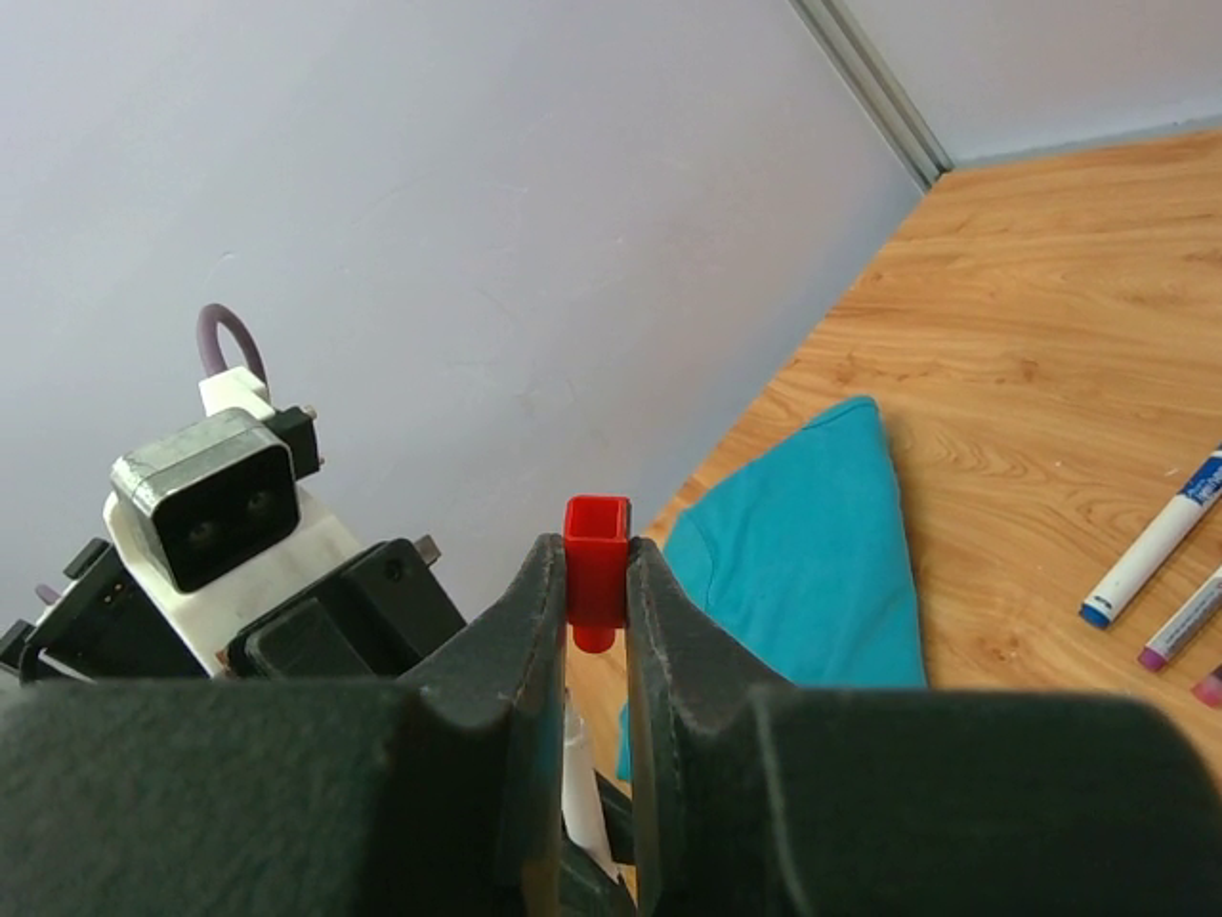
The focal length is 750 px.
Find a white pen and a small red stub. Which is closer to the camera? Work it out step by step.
White pen: pixel (1190, 505), depth: about 37.9 cm
Small red stub: pixel (596, 520), depth: about 13.8 cm
Comparison: 13.8 < 37.9
Answer: small red stub
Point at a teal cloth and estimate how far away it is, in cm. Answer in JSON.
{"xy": [791, 553], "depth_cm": 55.3}
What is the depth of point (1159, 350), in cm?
46.8
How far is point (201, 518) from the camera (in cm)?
20.5
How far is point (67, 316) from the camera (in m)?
0.64
